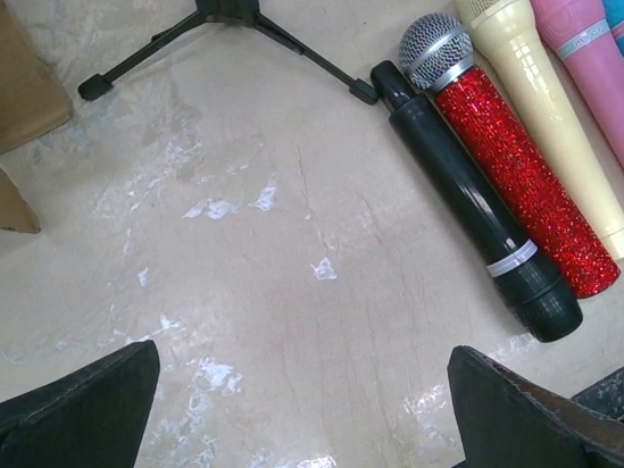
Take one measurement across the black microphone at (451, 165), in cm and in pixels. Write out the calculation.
Real size ≈ 23.3 cm
Edges: (383, 63), (564, 335)
Apparent size = √((564 − 383)² + (335 − 63)²) = 327 px
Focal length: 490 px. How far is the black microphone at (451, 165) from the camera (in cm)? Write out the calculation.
Depth = focal length × real size ÷ apparent size = 490 × 23.3 ÷ 327 = 34.9 cm
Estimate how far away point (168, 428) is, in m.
0.358
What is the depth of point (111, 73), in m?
0.348
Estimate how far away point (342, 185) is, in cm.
37.1
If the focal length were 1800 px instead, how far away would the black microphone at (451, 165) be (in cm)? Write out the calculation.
Depth = focal length × real size ÷ apparent size = 1800 × 23.3 ÷ 327 = 128.3 cm
